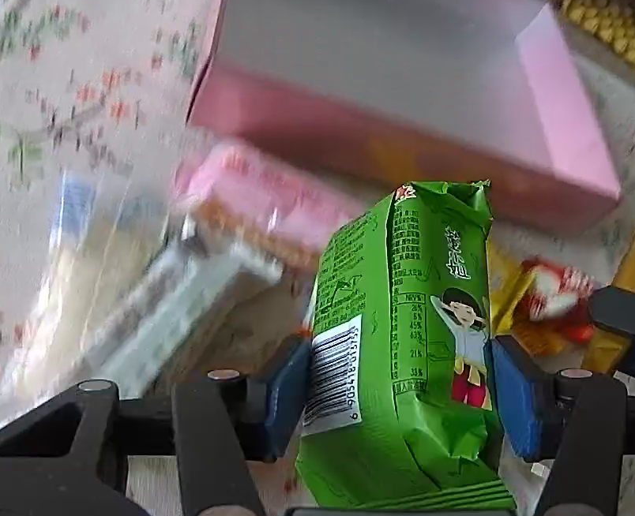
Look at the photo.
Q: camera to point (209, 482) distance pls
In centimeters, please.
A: approx. 7.2 cm
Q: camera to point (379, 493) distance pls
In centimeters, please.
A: approx. 12.3 cm
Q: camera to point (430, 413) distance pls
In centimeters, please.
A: approx. 11.6 cm
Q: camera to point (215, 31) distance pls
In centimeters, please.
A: approx. 24.4 cm
